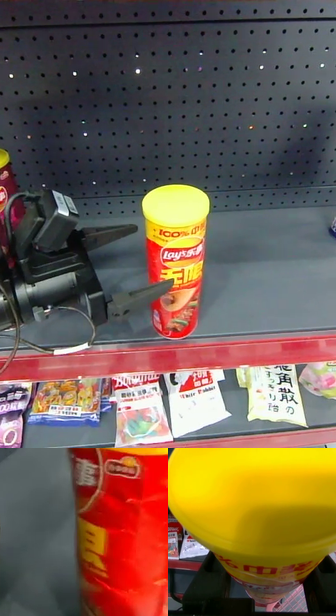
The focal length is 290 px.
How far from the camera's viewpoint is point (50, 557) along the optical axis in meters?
0.287

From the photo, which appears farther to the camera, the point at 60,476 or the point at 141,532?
the point at 60,476

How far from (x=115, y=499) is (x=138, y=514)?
0.011 metres

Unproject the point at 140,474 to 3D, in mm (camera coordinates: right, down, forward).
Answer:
(21, -22, 108)

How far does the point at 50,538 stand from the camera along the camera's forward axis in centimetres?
30.9

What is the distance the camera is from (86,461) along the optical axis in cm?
11.4

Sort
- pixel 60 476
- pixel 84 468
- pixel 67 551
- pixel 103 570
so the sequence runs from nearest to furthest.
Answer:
pixel 84 468, pixel 103 570, pixel 67 551, pixel 60 476

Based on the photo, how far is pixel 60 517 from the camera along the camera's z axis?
335mm

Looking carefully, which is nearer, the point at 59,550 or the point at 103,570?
the point at 103,570

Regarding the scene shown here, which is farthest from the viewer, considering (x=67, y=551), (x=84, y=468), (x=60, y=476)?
(x=60, y=476)

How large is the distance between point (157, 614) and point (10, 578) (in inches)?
5.99

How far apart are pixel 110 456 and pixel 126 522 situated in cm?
3.0

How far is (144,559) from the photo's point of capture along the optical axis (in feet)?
0.443

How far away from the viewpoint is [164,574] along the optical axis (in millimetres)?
144

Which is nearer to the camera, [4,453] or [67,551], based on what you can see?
[67,551]

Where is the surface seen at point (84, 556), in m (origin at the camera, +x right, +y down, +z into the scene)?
(0.001, 0.013, 0.150)

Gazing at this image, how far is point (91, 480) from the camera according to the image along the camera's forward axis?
118 millimetres

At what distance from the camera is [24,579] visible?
269mm

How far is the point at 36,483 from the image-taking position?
1.301 feet

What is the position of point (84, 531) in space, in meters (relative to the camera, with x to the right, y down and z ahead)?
(0.000, 0.000, 0.139)

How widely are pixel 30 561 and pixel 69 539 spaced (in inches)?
1.88

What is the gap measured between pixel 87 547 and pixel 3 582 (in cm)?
15.0
